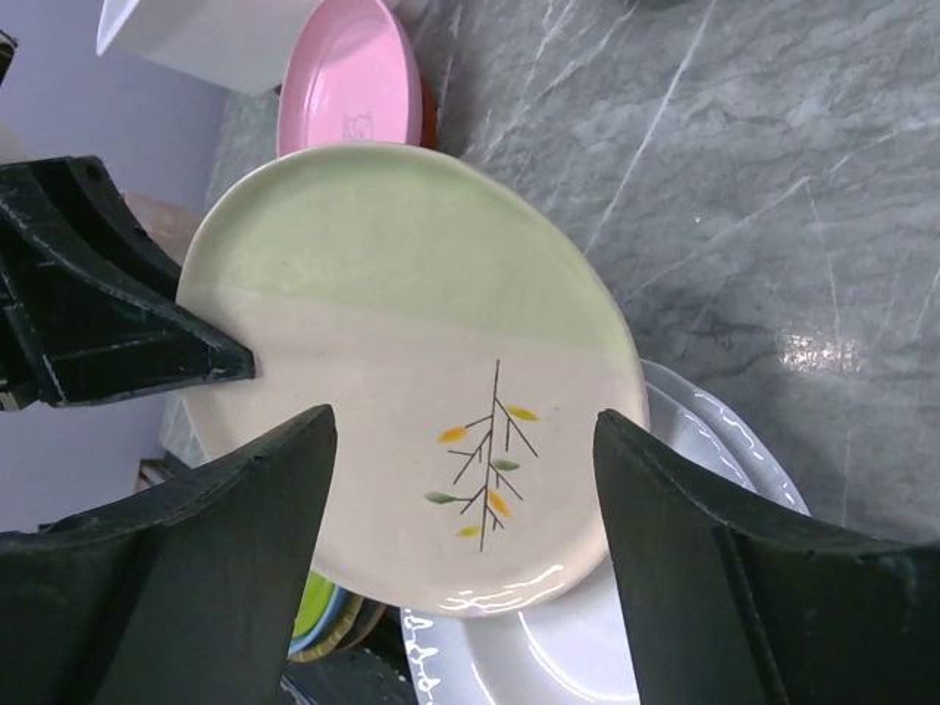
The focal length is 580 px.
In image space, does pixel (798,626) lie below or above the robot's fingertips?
below

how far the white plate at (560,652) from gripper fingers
roughly 16.5 centimetres

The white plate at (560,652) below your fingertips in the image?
yes

